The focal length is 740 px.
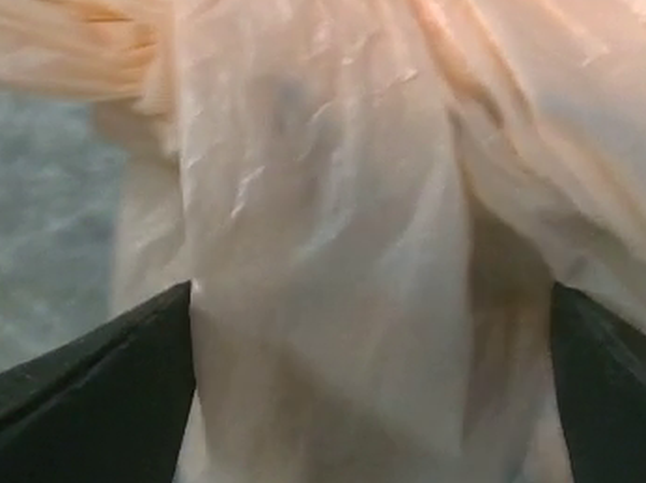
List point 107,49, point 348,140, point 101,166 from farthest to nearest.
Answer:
1. point 101,166
2. point 107,49
3. point 348,140

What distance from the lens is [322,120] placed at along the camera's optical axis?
0.436 ft

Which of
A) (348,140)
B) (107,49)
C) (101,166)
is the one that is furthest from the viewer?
(101,166)

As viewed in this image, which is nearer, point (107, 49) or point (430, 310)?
point (430, 310)

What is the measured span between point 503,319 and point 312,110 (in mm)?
55

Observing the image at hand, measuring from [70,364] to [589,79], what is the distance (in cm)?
9.9

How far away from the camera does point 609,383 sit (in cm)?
10.4

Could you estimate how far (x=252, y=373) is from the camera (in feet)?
0.456

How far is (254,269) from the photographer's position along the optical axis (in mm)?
134

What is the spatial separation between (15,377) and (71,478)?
0.015 m

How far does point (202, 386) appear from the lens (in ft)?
0.468

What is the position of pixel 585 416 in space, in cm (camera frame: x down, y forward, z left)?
(2.9, 11.8, -4.3)

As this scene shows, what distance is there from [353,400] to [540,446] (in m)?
0.044

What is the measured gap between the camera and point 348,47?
0.136m

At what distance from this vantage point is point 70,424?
0.316 feet

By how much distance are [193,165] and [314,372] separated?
0.044m

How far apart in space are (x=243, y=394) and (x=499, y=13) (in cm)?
8.7

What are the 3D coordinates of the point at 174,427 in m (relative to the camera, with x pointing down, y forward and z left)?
(0.034, 0.137, 0.026)

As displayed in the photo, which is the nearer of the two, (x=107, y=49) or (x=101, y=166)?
(x=107, y=49)

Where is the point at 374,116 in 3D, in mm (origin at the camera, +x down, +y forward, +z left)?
(-23, 133, -9)

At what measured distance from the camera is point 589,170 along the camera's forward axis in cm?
12.8

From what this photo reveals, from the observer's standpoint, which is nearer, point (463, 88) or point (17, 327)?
point (463, 88)

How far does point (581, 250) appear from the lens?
13.5 cm
